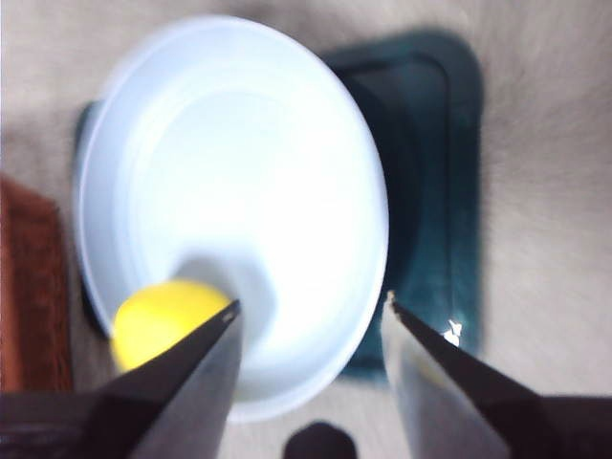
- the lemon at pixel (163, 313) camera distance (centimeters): 20.3
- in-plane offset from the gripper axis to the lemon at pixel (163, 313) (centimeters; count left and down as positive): (7.2, 3.9)
